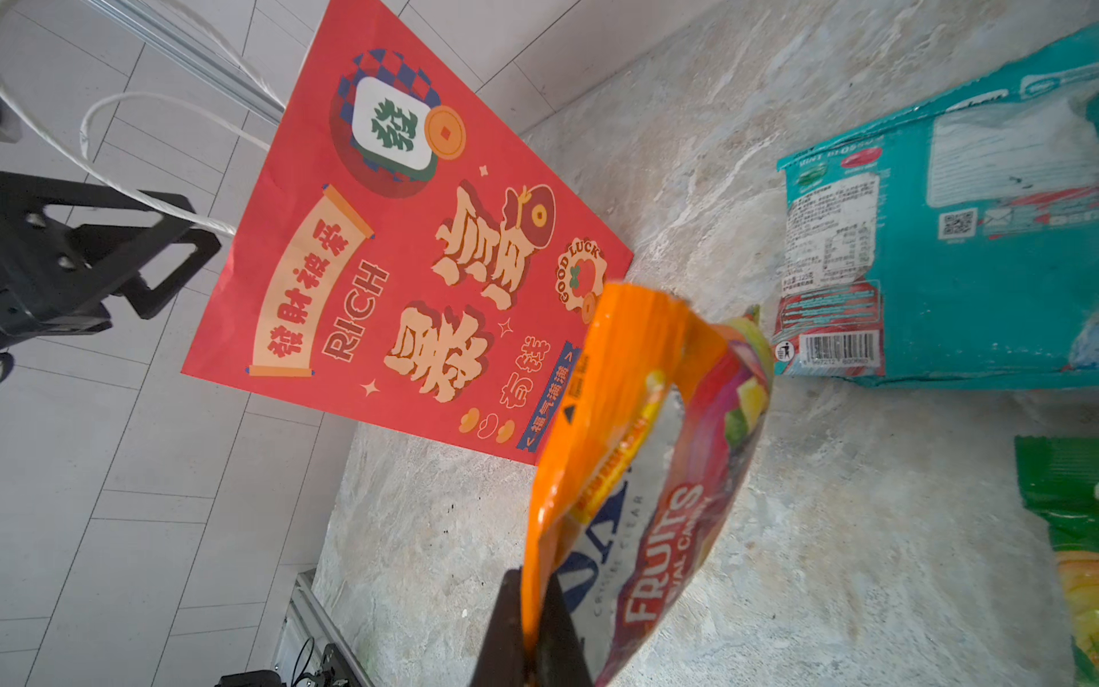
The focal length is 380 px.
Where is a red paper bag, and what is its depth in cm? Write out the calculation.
Pixel: (387, 249)
Edges: (363, 421), (489, 109)
Size in the image = √((489 − 363)² + (421 − 109)²) = 336 px
Actual size ≈ 20.1 cm
Depth = focal length × actual size / size in the image = 380 × 20.1 / 336 = 22.7 cm
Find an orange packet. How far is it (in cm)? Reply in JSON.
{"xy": [624, 476], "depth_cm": 8.3}
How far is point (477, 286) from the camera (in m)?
0.268
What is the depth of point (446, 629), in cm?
40.8
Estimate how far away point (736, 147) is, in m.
0.319
